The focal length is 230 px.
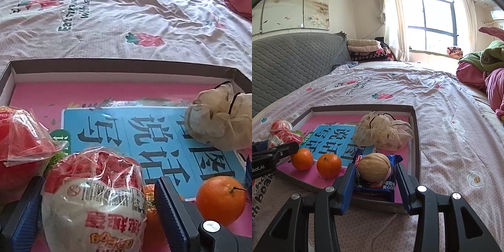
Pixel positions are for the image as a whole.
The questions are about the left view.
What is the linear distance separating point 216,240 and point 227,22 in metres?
0.672

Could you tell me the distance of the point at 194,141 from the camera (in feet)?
0.731

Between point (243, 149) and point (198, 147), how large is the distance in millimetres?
56

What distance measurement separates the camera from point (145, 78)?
284 mm

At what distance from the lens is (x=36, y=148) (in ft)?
0.390

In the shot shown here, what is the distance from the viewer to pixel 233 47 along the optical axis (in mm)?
455

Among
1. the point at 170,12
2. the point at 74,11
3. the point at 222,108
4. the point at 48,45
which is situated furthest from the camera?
the point at 170,12

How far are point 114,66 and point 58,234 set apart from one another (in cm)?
22.0

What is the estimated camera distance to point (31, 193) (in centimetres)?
9.4

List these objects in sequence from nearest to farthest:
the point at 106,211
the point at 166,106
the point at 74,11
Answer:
1. the point at 106,211
2. the point at 166,106
3. the point at 74,11

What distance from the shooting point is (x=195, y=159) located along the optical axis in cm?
20.5

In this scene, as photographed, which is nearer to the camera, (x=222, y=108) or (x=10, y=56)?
(x=222, y=108)

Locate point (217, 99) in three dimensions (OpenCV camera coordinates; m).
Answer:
(0.091, -0.026, 0.216)

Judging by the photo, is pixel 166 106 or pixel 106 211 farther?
pixel 166 106

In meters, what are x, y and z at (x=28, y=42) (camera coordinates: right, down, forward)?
(-0.152, -0.133, 0.328)

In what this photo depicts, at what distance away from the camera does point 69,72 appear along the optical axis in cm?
26.1

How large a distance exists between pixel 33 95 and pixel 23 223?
189 millimetres

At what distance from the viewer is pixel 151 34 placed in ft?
1.376

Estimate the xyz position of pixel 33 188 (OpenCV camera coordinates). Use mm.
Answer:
(-42, 29, 97)

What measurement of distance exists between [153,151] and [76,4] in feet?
1.394

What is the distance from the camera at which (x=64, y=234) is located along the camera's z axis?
0.084 metres

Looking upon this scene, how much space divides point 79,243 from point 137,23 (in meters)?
0.448

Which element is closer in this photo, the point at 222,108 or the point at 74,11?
the point at 222,108
